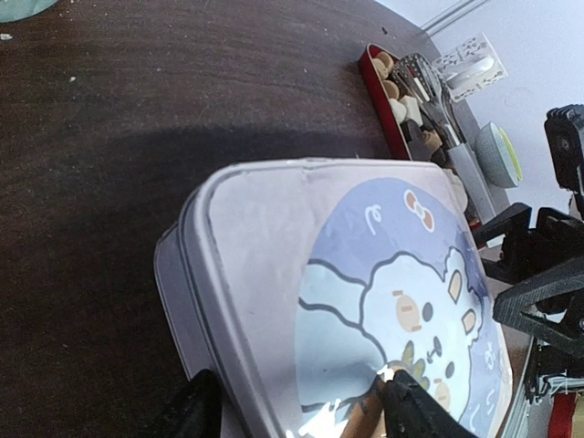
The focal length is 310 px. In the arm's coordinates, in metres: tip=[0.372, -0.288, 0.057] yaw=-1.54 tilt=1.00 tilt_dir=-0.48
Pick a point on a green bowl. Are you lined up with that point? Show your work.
Green bowl: pixel (500, 155)
Going straight down, the gripper lands at: (303, 387)
Error right in the picture ≈ 0.343 m
Error up in the picture ≈ 0.253 m
Picture right, in the arm's axes = (cos(yaw), sin(yaw)) = (cos(-1.54), sin(-1.54)) = (0.031, -1.000)
Picture up, in the arm's axes = (-sin(yaw), cos(yaw)) = (1.000, 0.031)
Move = error right × picture right + error up × picture up = 0.343 × (0.031, -1.000) + 0.253 × (1.000, 0.031) = (0.264, -0.335) m
New position = tip + move = (0.372, -0.288) + (0.264, -0.335) = (0.636, -0.623) m
Distance to move = √(0.264² + (-0.335)²) = 0.427 m
Lined up (within 0.02 m)? 0.427 ≥ 0.02, so no
